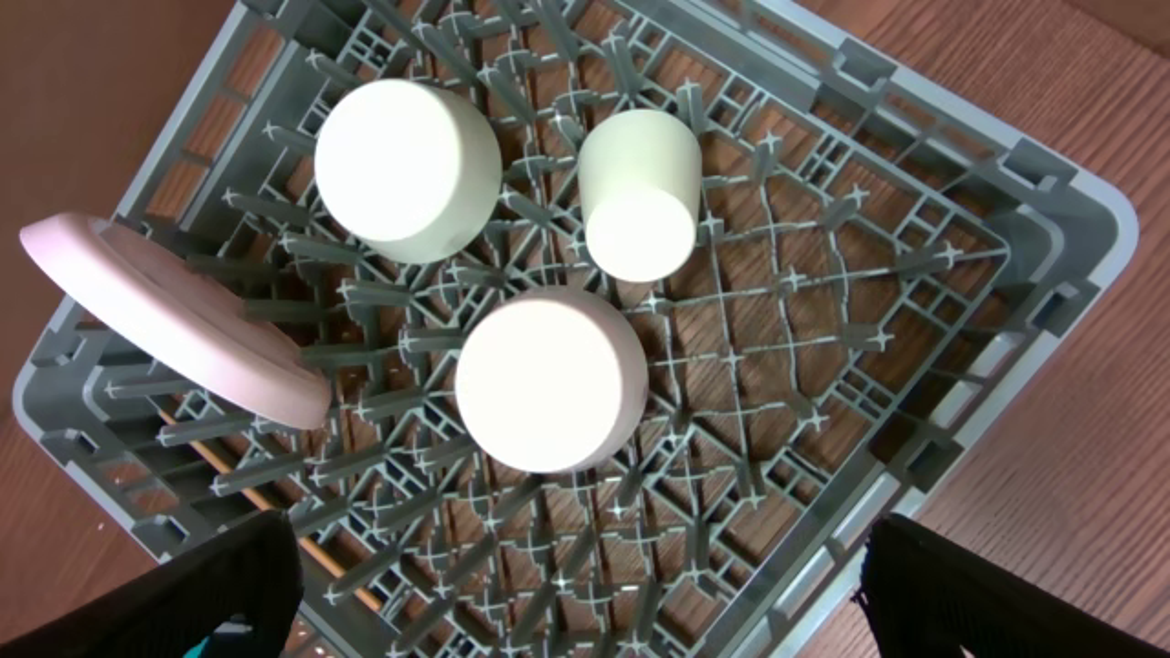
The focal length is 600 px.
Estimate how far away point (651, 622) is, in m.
0.368
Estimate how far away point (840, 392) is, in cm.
37.7
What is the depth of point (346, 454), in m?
0.453
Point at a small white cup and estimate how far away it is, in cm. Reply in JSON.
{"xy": [408, 167], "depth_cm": 35.5}
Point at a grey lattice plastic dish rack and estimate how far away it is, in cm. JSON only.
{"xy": [933, 298], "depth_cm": 36.6}
